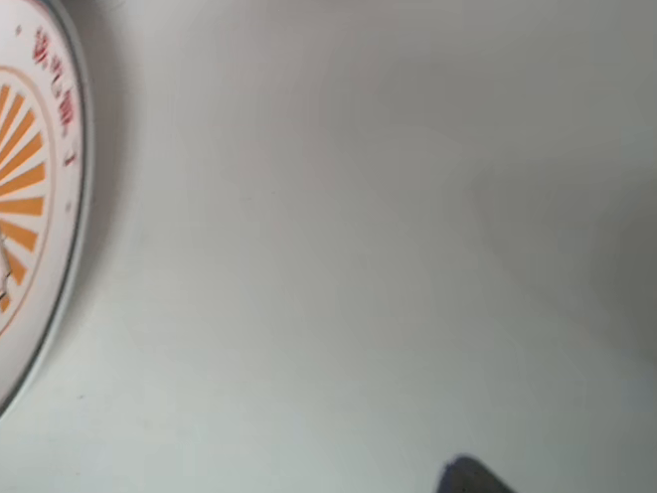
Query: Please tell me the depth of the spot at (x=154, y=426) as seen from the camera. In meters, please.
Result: 0.19
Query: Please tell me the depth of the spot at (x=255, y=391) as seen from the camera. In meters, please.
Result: 0.18
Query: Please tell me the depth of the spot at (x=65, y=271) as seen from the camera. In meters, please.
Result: 0.19
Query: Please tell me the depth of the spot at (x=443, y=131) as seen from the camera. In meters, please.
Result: 0.16
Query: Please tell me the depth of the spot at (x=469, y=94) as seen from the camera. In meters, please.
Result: 0.16
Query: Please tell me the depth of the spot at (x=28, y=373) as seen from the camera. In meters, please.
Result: 0.20
